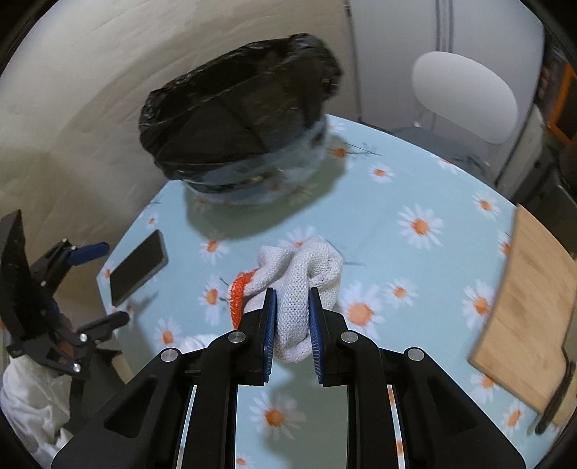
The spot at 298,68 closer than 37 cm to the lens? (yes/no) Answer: yes
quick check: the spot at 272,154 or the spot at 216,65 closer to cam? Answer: The spot at 272,154 is closer.
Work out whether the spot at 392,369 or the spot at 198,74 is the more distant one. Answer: I think the spot at 198,74.
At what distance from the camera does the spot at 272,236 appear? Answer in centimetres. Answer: It's 29.7 cm away.
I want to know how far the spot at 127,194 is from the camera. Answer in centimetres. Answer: 39.0 cm, roughly.
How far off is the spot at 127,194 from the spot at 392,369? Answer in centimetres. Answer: Estimated: 52.8 cm.
